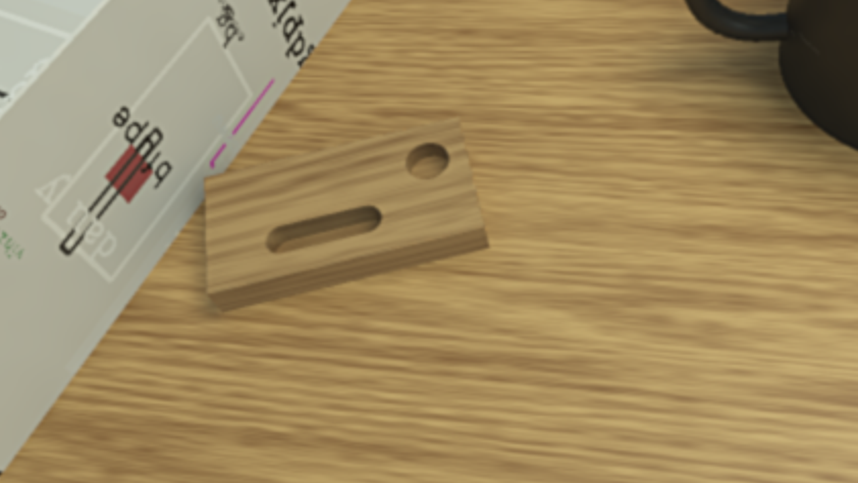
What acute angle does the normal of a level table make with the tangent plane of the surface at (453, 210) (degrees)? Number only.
90
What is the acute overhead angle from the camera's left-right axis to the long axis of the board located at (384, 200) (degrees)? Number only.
9
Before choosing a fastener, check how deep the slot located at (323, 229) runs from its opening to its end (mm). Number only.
10
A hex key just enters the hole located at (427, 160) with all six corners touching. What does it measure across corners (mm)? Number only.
15
